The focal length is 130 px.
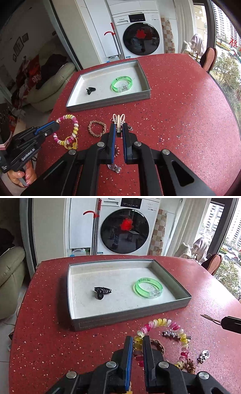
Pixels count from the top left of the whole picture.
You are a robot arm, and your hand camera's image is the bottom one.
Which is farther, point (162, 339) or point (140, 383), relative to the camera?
point (162, 339)

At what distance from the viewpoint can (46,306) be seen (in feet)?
0.907

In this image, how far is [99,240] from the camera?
1195 millimetres

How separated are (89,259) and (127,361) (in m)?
0.442

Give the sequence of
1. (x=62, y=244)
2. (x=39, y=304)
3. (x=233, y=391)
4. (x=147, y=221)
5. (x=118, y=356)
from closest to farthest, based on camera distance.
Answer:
(x=118, y=356) < (x=233, y=391) < (x=39, y=304) < (x=62, y=244) < (x=147, y=221)

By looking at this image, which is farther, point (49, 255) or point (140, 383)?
point (49, 255)

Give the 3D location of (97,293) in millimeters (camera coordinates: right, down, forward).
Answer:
(-54, -7, 302)

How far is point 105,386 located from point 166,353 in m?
0.194

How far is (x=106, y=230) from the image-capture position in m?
1.137

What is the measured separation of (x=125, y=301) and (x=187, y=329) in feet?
0.523

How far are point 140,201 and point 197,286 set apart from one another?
105.3 cm

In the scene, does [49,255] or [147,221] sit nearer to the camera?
[49,255]

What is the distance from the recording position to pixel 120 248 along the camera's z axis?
1308mm

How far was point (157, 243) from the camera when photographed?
1.390 m

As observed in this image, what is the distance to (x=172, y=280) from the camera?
0.367m

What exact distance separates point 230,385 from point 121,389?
10.91 inches

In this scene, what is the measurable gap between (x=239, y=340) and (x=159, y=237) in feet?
4.535

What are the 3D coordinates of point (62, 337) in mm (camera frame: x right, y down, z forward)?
(-113, 77, 222)

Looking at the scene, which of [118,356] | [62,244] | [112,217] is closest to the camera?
[118,356]

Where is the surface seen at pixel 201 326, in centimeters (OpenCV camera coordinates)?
(19.9, 7.5, 26.9)

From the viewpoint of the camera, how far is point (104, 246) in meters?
1.251

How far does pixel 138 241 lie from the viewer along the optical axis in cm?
128.9

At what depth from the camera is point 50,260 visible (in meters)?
0.448
